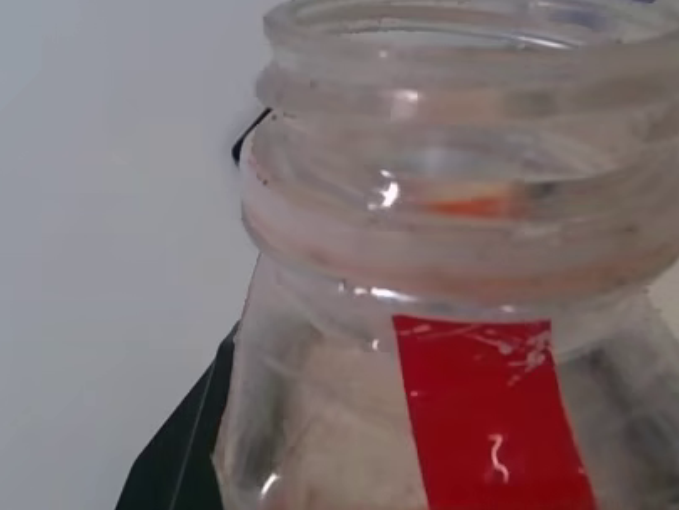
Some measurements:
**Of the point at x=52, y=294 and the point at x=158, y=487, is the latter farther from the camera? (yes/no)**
No.

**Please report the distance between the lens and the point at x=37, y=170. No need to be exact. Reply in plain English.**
About 475 mm.

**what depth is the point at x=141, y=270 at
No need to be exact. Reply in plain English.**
503 mm, roughly.

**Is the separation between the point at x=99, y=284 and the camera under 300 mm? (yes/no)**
No.

